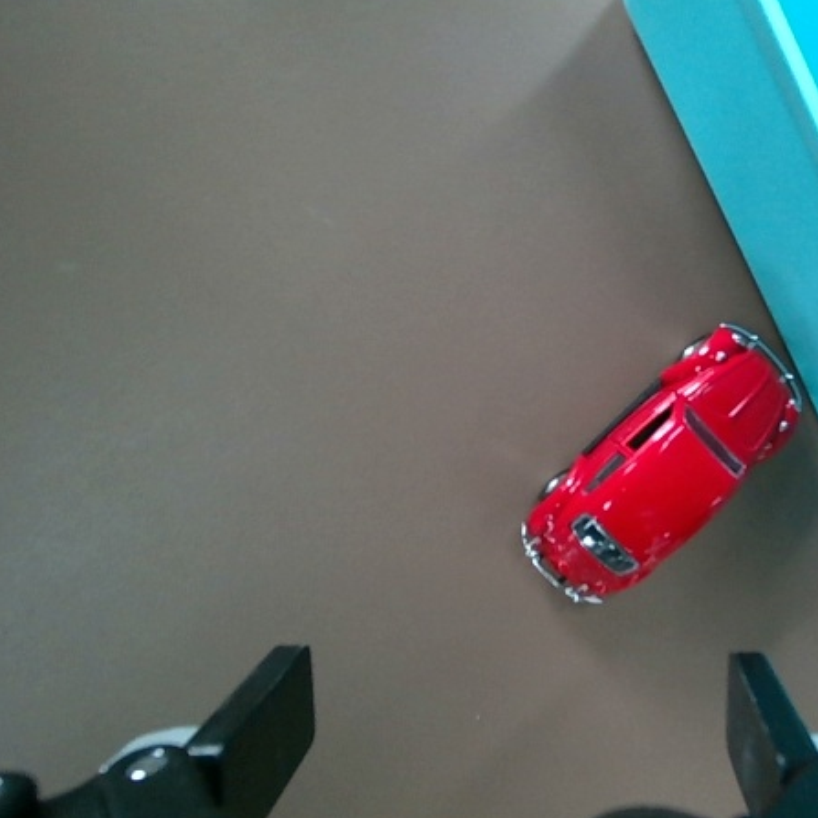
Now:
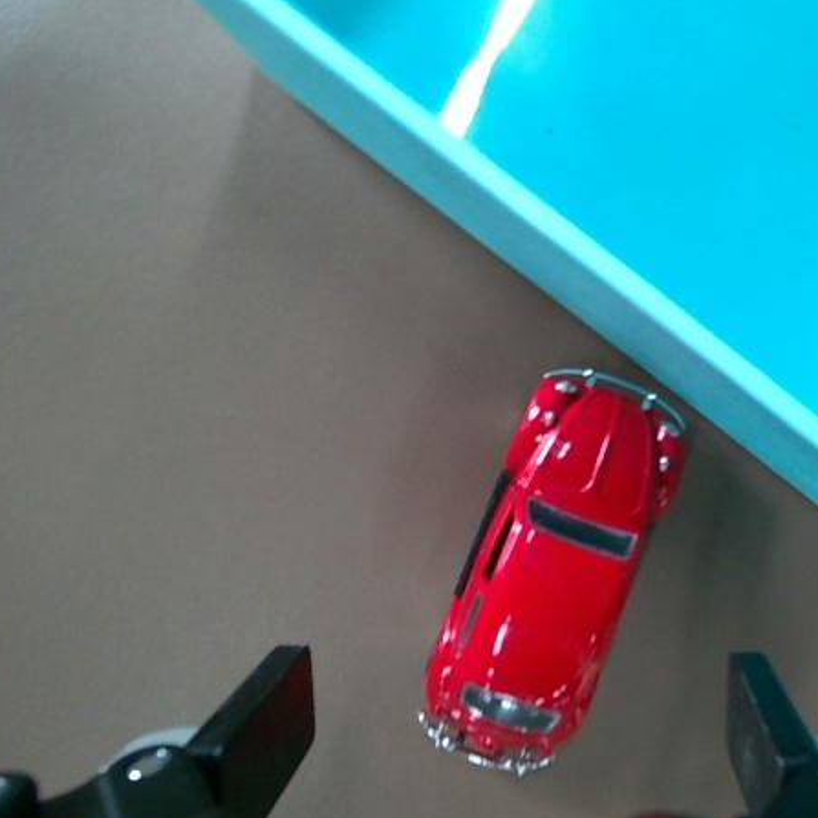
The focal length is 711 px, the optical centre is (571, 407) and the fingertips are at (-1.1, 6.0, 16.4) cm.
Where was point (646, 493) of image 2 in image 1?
[763, 440]
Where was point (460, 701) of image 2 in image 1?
[570, 525]
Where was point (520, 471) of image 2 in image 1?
[677, 384]
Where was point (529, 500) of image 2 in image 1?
[686, 406]
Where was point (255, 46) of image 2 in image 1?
out of view
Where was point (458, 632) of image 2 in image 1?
[588, 477]
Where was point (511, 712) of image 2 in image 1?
[603, 550]
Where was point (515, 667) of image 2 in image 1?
[624, 518]
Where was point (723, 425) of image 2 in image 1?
out of view
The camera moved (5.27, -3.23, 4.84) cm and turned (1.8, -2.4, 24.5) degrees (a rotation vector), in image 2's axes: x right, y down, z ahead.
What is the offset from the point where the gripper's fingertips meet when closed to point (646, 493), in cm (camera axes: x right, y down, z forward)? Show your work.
Match in image 1: (763, 440)
Lens distortion: small
Corrected for the turn = (763, 440) rotated by (-1.8, 2.4, -24.5) degrees = (796, 372)
Disparity in x = 796 - 646 = 150 px
Pixels from centre = 796 - 571 = 225 px
Depth = (focal length * move right - pixels from centre * move ahead) / disparity = (711 * 5.27 - 225 * 4.84) / 150 = (3746.97 - 1089) / 150 = 2657.97 / 150 = 17.7 cm
Right of the camera = (x - centre x) * depth / focal length = (646 - 571) * 17.7 / 711 = 1.9 cm
Down from the camera = (y - centre y) * depth / focal length = (493 - 407) * 17.7 / 711 = 2.1 cm
Offset = (right, down, depth) - fingertips = (1.9, 2.1, 17.7) - (-1.1, 6.0, 16.4) = (3.0, -3.9, 1.3) cm
Between the fingers? no
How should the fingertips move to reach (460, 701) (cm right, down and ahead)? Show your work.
Match in image 1: (570, 525)
Lens distortion: small
Corrected for the turn = (570, 525) rotated by (-1.8, 2.4, -24.5) degrees = (653, 531)
Disparity in x = 653 - 460 = 193 px
Pixels from centre = 653 - 571 = 82 px
Depth = (focal length * move right - pixels from centre * move ahead) / disparity = (711 * 5.27 - 82 * 4.84) / 193 = (3746.97 - 396.88) / 193 = 3350.09 / 193 = 17.4 cm
Right of the camera = (x - centre x) * depth / focal length = (460 - 571) * 17.4 / 711 = -2.7 cm
Down from the camera = (y - centre y) * depth / focal length = (701 - 407) * 17.4 / 711 = 7.2 cm
Offset = (right, down, depth) - fingertips = (-2.7, 7.2, 17.4) - (-1.1, 6.0, 16.4) = (-1.6, 1.2, 1.0) cm
Between the fingers? maybe
